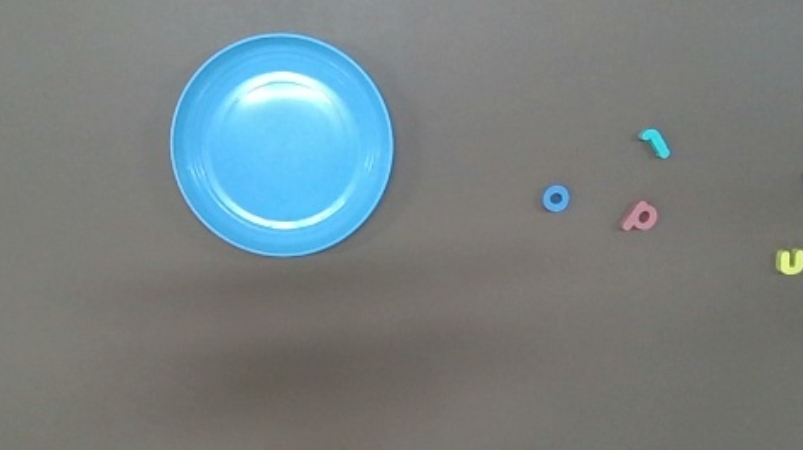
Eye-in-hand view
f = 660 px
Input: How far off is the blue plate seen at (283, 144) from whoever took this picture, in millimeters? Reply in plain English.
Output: In this image, the depth of the blue plate seen at (283, 144) is roughly 605 mm.
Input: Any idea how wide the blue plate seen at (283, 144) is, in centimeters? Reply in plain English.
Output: To fit around the blue plate seen at (283, 144), the fingers should spread 19.7 cm.
